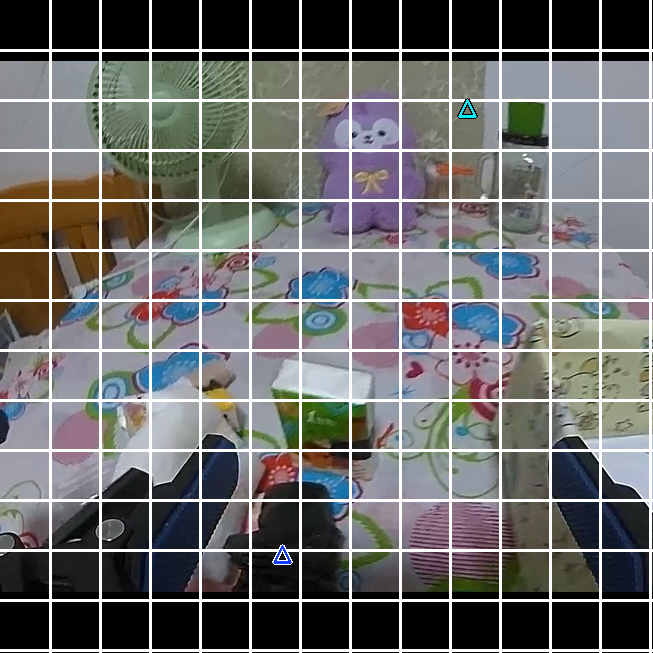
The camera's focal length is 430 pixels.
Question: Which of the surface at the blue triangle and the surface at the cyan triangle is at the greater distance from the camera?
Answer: the surface at the cyan triangle

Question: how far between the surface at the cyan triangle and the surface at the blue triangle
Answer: 0.664 m

